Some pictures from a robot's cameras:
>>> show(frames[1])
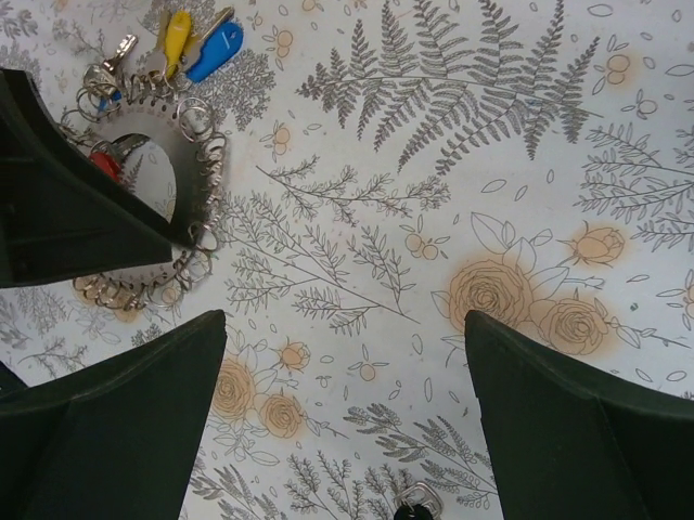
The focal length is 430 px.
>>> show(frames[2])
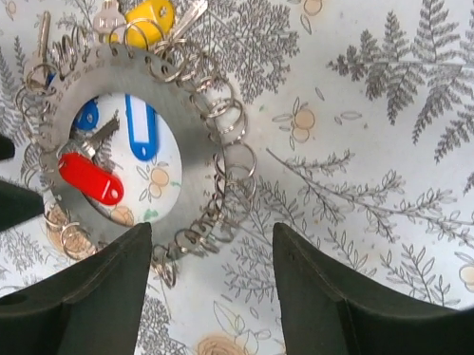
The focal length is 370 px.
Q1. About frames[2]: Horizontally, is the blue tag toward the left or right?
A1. left

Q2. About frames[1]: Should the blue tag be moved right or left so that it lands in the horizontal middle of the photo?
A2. right

